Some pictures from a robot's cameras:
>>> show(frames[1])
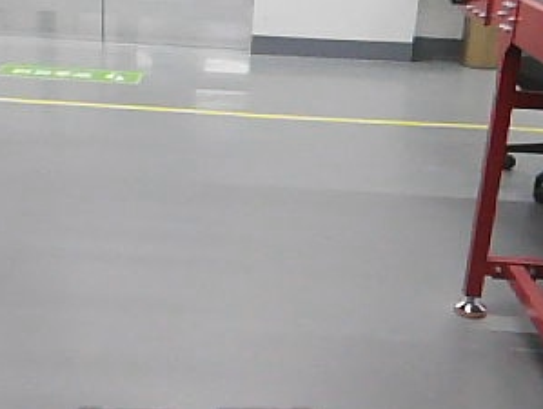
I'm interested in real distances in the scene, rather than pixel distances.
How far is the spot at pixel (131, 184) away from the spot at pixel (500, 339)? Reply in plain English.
The distance separating the spot at pixel (131, 184) and the spot at pixel (500, 339) is roughly 138 cm.
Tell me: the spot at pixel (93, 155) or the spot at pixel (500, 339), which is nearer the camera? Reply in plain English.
Looking at the spot at pixel (93, 155) and the spot at pixel (500, 339), the camera sits closer to the spot at pixel (500, 339).
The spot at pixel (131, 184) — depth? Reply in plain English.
The camera sees the spot at pixel (131, 184) at a depth of 303 cm.
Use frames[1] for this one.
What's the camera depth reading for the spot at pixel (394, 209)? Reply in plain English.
Judging by eye, the spot at pixel (394, 209) is 297 cm from the camera.
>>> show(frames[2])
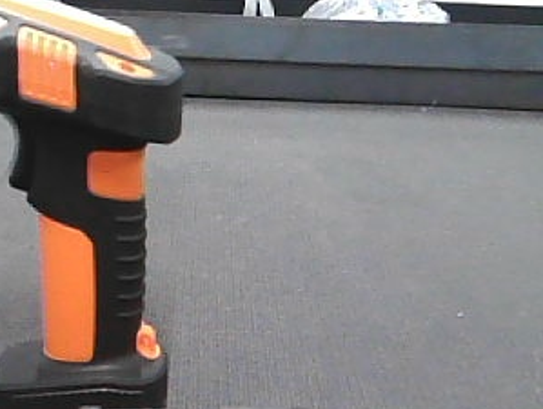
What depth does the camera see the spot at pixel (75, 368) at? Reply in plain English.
Looking through the camera, the spot at pixel (75, 368) is about 38 cm away.
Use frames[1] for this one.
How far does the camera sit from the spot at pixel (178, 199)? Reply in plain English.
Judging by eye, the spot at pixel (178, 199) is 293 cm from the camera.
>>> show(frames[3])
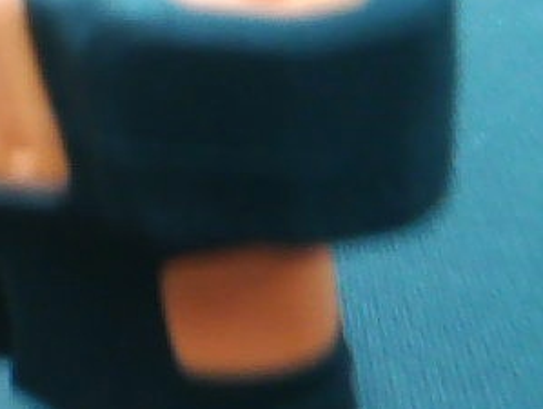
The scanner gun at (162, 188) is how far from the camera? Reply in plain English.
The scanner gun at (162, 188) lies at roughly 6 cm from the camera.
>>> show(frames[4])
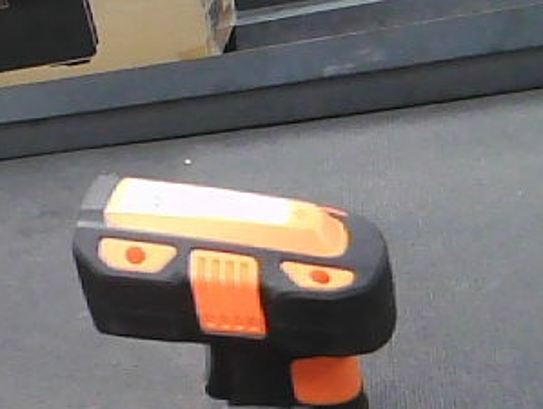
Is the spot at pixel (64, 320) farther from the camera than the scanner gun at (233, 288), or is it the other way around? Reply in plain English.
Of the spot at pixel (64, 320) and the scanner gun at (233, 288), the one with the larger depth is the spot at pixel (64, 320).
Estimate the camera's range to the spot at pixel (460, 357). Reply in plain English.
The distance from the camera to the spot at pixel (460, 357) is 50 cm.
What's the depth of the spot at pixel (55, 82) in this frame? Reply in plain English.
In this image, the depth of the spot at pixel (55, 82) is roughly 91 cm.
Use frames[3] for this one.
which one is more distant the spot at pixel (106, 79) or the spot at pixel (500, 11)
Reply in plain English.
Between the spot at pixel (106, 79) and the spot at pixel (500, 11), the greater distance from the camera belongs to the spot at pixel (500, 11).
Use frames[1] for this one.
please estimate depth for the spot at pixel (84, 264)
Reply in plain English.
The spot at pixel (84, 264) sits 239 cm from the camera.
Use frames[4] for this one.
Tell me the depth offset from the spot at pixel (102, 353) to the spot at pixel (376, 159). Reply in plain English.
Depth-wise, the spot at pixel (376, 159) exceeds the spot at pixel (102, 353) by 21 cm.
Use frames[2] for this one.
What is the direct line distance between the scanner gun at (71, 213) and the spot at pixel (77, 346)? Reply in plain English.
Measured point to point, the scanner gun at (71, 213) and the spot at pixel (77, 346) are 6 cm apart.
